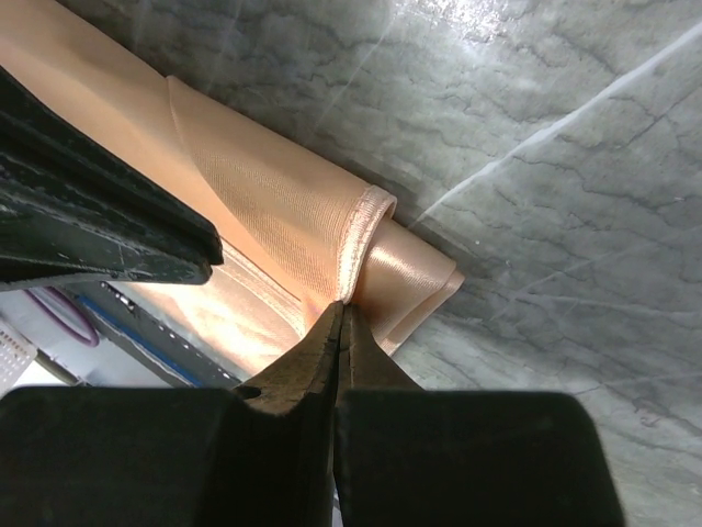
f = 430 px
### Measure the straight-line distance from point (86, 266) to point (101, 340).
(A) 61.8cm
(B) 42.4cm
B

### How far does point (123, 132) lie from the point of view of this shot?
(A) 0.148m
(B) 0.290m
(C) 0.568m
A

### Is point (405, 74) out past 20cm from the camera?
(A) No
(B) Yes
A

